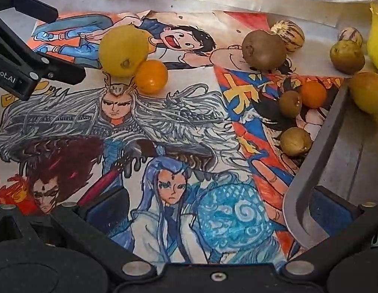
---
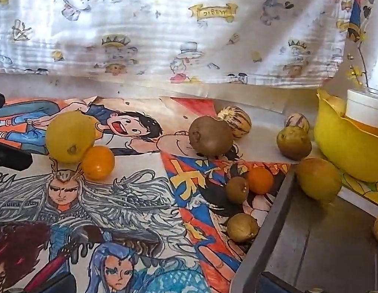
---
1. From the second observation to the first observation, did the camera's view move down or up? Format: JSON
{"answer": "down"}
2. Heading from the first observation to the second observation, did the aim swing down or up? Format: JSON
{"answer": "up"}
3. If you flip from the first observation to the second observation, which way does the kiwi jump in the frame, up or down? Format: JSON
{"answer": "down"}
